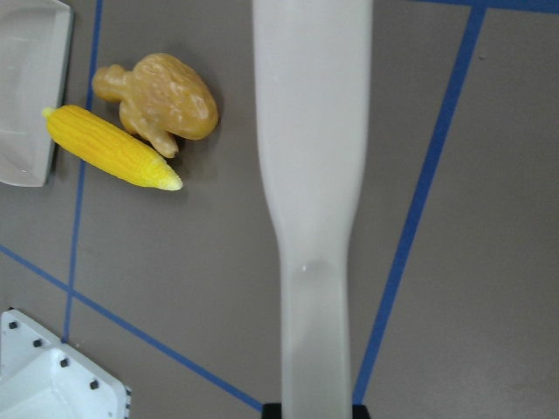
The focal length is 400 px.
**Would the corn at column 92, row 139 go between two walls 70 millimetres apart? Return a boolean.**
True

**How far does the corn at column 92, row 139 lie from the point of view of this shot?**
422 millimetres.

